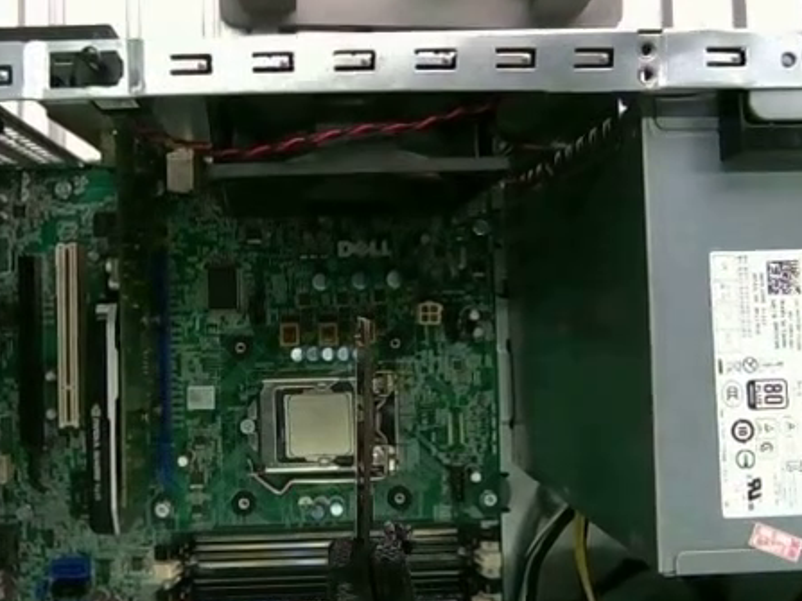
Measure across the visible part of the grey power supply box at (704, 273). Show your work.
Actual size: about 13.8 cm
Opposite edges: (704, 103), (704, 573)
Apparent size = 573 - 103 = 470 px
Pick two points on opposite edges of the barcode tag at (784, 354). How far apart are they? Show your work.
Actual size: about 7.7 cm
Opposite edges: (779, 252), (794, 516)
Apparent size = sqrt((794 - 779)^2 + (516 - 252)^2) = 264 px
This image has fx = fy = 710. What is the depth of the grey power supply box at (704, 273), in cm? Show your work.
Depth = focal length * actual size / apparent size = 710 * 13.8 / 470 = 20.8 cm
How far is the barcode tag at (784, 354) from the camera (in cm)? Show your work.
Depth = focal length * actual size / apparent size = 710 * 7.7 / 264 = 20.7 cm
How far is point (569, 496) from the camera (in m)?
0.28
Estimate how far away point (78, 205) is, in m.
0.35
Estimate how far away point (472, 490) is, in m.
0.35
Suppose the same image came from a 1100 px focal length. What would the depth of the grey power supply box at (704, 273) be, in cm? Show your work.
Depth = focal length * actual size / apparent size = 1100 * 13.8 / 470 = 32.3 cm
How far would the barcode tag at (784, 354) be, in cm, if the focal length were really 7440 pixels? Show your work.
Depth = focal length * actual size / apparent size = 7440 * 7.7 / 264 = 217.0 cm
